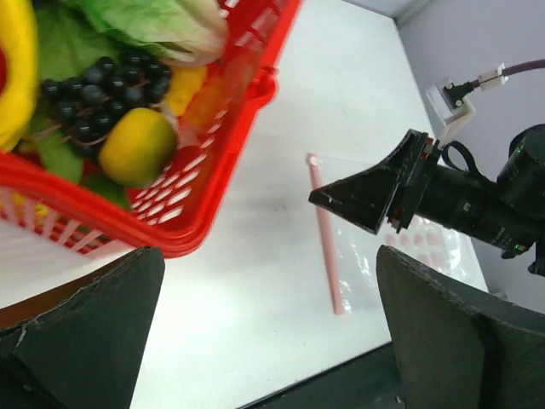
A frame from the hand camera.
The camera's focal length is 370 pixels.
Please tell me whether point column 358, row 192 or point column 137, row 361 is farther from the camera. Reply in plain English. -> My answer is point column 358, row 192.
Could you estimate how far point column 362, row 362 is from the camera? Reply in plain English. -> Maybe 0.542 m.
Compute the norm of the vector from point column 358, row 192 to point column 137, row 361. Reply in plain English. -> Roughly 0.272 m.
Measure point column 25, row 158 to point column 462, row 35, straight line. Reply in plain English. -> roughly 0.900 m
